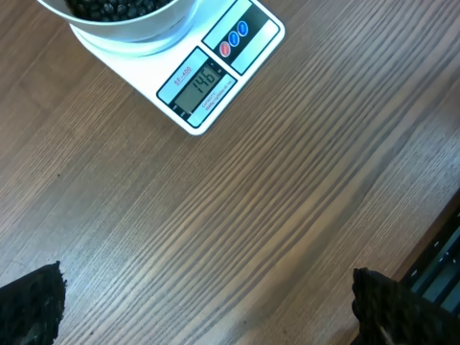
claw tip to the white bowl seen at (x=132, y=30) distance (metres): 0.228
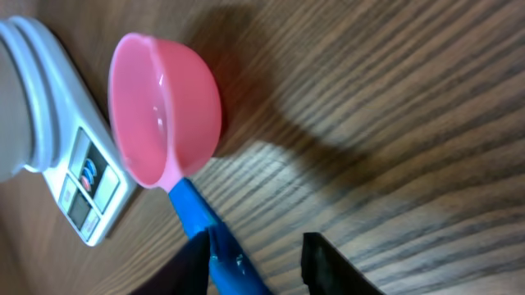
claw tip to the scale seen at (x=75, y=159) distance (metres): 0.213
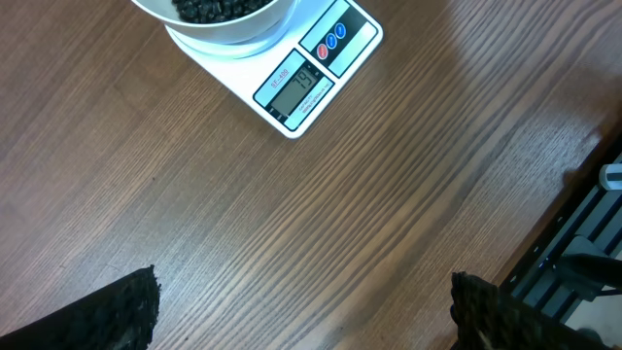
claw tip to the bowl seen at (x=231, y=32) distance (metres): 0.230
